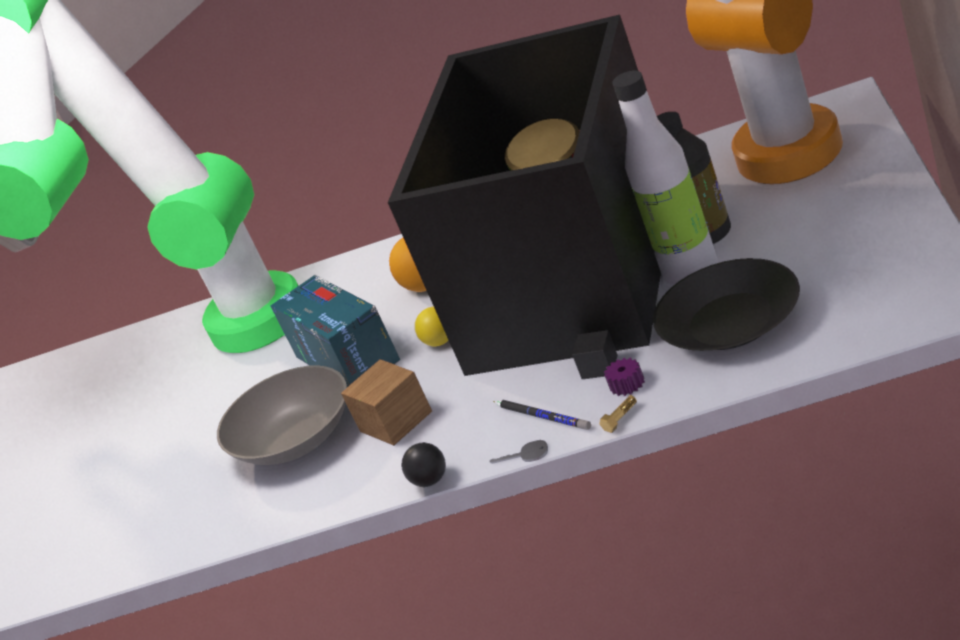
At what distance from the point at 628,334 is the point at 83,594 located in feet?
1.963

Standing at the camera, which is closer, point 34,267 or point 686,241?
point 686,241

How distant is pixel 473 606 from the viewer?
2.455 metres

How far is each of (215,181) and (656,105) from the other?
187.3 cm

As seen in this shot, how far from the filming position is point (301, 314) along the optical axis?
5.768 feet

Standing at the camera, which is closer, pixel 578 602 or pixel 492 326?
pixel 492 326

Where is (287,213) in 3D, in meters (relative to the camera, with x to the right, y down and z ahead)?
(-0.440, -0.243, 3.727)

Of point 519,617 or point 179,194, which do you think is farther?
point 519,617

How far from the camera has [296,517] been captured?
1.598 meters

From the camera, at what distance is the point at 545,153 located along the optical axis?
173.1cm

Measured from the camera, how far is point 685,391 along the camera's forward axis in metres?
1.548

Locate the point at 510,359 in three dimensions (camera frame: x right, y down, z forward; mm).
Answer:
(31, 40, 1670)

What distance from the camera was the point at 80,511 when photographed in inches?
68.41

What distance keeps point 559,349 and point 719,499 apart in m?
0.889

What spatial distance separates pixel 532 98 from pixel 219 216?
1.212 feet

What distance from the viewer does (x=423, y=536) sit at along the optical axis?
2628mm

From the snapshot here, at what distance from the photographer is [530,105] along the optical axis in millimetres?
1819
